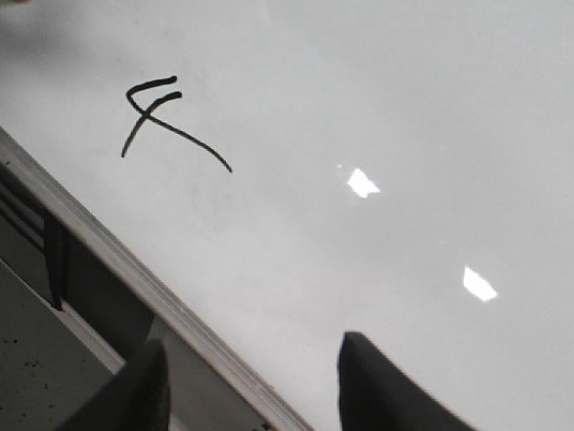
For this frame, decide whether the end effector is aligned with the whiteboard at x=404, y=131 to within 5 cm. Reply YES or NO. Answer: NO
What is the forward (approach-axis) distance from the jaw tips to the whiteboard? Use centimetres. Answer: 19.9 cm
